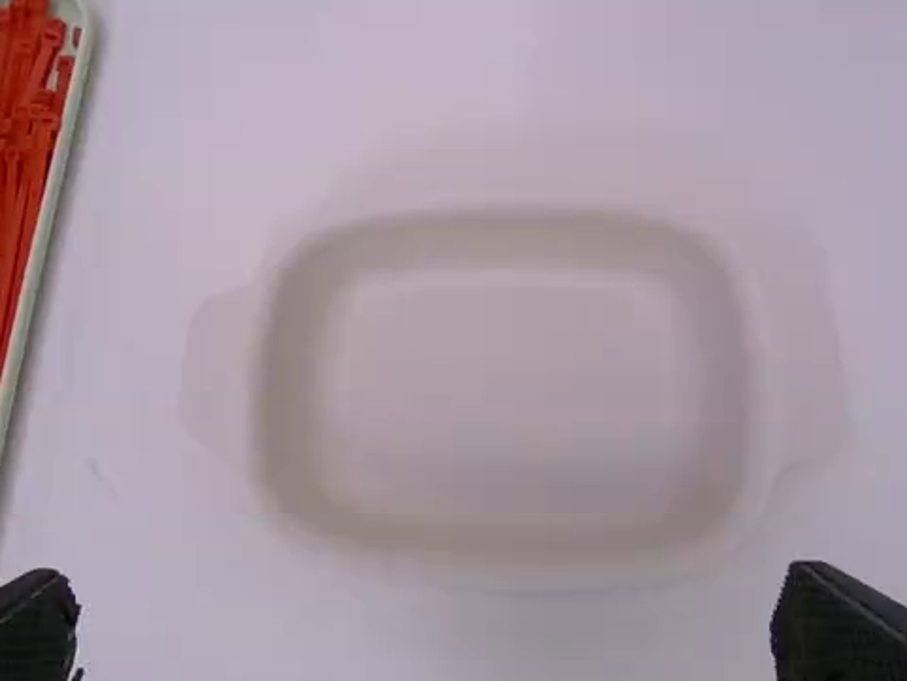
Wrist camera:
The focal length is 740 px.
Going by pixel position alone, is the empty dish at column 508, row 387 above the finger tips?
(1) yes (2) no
1
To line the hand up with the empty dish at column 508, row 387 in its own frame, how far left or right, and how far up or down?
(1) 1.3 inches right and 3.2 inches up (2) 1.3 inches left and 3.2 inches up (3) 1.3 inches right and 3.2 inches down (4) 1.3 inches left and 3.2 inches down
3
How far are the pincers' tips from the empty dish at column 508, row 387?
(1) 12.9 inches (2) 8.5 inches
2
